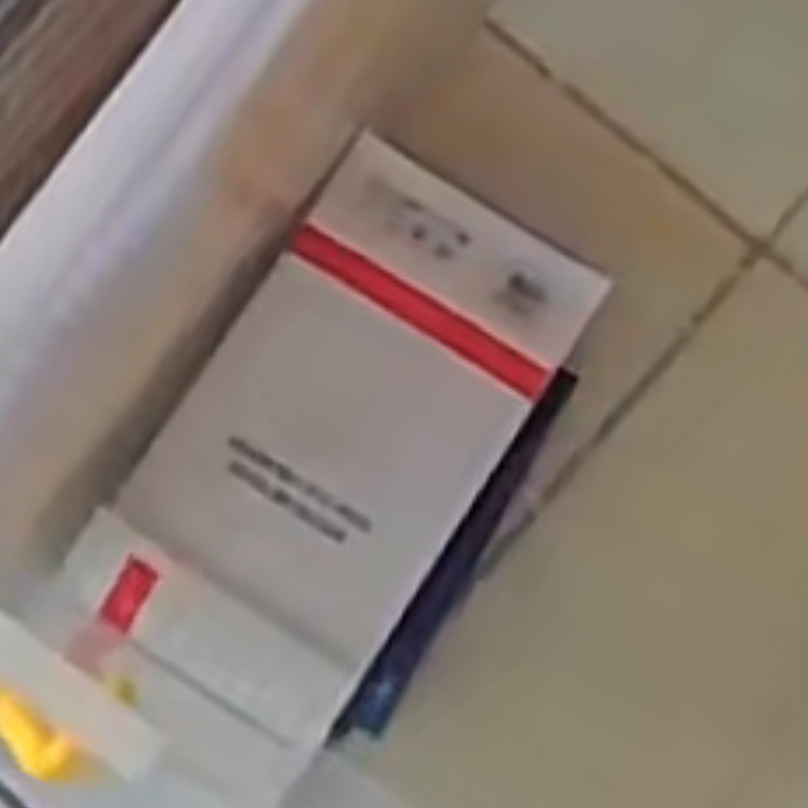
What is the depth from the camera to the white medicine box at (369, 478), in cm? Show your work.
Opposite edges: (492, 207), (196, 691)
Actual size across the line of sight ≈ 17.4 cm
Size in pixels = sqrt((492 - 196)^2 + (691 - 207)^2) = 567 px
Focal length ≈ 2250 px
Distance from the camera = focal length * actual size / size in pixels = 2250 * 17.4 / 567 = 69.0 cm
